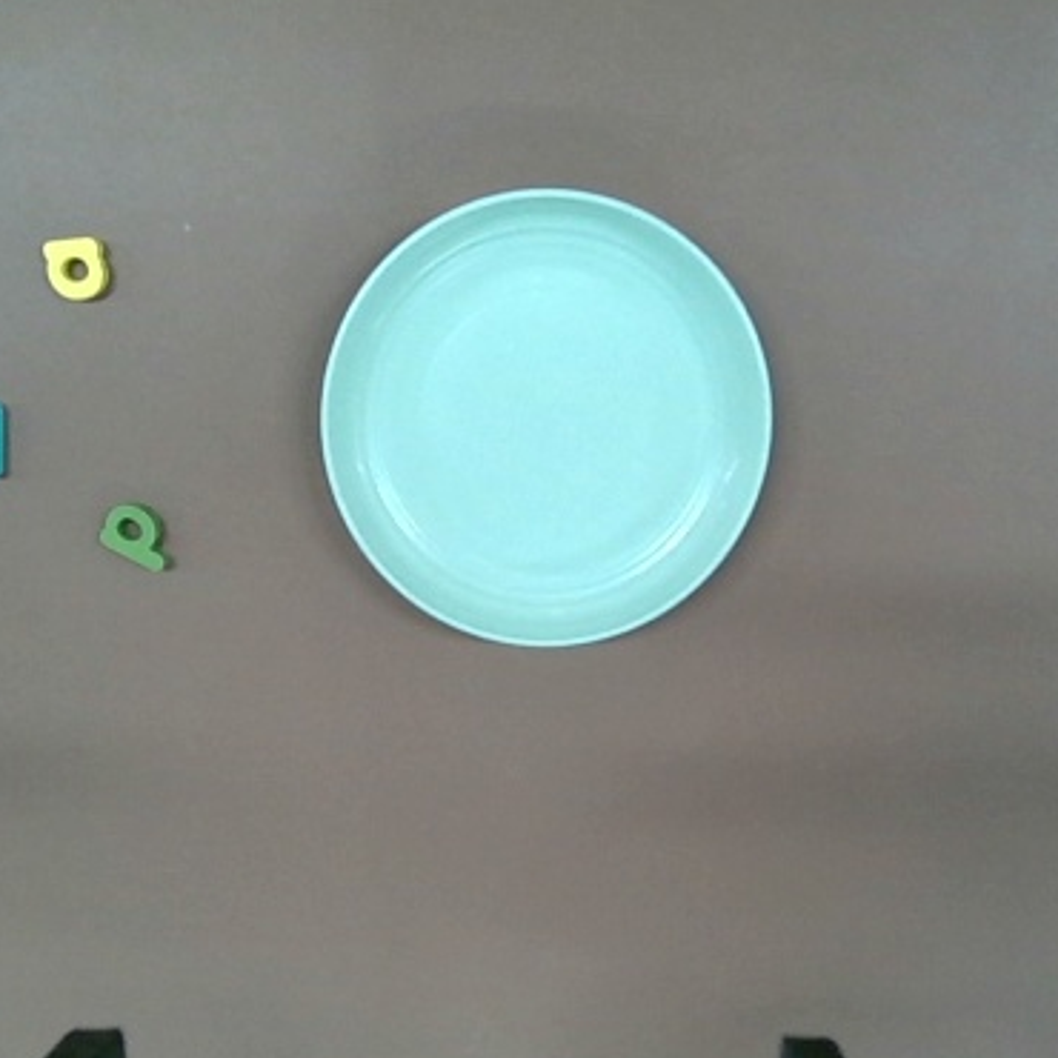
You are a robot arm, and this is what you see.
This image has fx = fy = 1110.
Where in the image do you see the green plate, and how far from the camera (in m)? (547, 418), 0.507 metres
